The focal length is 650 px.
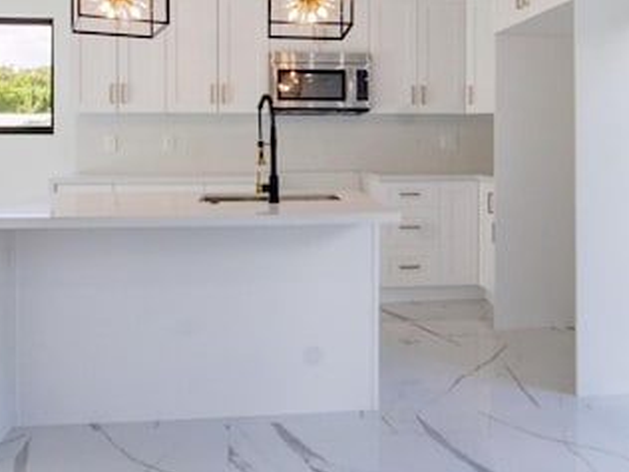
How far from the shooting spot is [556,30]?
3.73 meters

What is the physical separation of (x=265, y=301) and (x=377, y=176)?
203 centimetres

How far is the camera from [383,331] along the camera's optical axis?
405cm

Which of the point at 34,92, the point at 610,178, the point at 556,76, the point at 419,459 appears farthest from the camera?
the point at 34,92

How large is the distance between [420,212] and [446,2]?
60.7 inches

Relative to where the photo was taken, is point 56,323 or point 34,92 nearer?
point 56,323

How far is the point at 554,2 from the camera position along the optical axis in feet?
9.89

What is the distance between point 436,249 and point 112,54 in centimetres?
263

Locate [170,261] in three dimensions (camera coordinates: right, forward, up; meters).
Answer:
(-0.60, 2.75, -0.10)

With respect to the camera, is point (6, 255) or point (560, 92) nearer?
point (6, 255)

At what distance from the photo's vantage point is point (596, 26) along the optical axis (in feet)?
9.34

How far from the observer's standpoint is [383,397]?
9.92ft

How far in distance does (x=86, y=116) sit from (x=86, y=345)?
8.57ft

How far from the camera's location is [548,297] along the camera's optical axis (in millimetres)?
4111

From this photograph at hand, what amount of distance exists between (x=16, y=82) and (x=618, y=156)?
164 inches

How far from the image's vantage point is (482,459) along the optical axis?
8.06 feet

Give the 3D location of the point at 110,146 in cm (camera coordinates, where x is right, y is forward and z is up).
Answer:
(-154, 489, 68)

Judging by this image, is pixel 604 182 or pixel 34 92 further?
pixel 34 92

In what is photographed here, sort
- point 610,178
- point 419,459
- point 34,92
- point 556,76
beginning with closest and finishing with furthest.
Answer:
1. point 419,459
2. point 610,178
3. point 556,76
4. point 34,92

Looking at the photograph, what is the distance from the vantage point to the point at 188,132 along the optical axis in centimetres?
493

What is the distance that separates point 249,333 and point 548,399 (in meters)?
1.37

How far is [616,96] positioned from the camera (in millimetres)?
2910

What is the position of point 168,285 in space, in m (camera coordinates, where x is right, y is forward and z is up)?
(-0.61, 2.76, -0.20)
